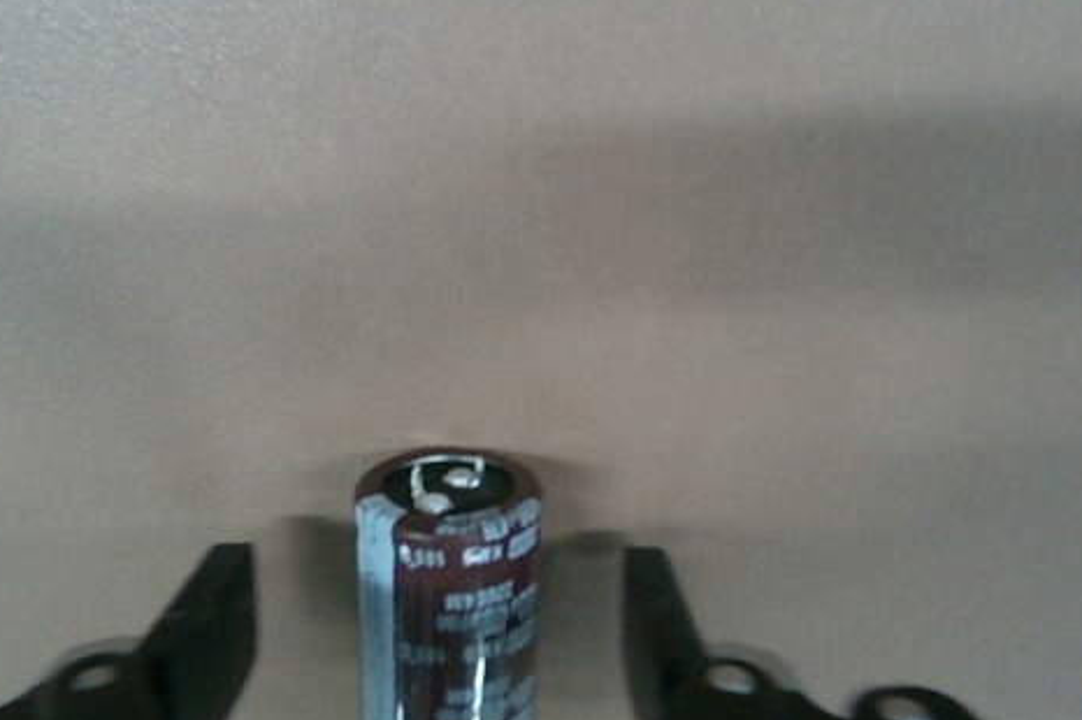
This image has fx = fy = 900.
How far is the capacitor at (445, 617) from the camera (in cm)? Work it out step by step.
True size ~ 2.7 cm
Endpoints: (361, 617), (535, 617)
Size in the image = 535 - 361 = 174 px
Distance = focal length * true size / size in the image = 900 * 2.7 / 174 = 14.0 cm
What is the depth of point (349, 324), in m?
0.15
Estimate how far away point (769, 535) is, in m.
0.16
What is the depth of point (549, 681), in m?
0.17
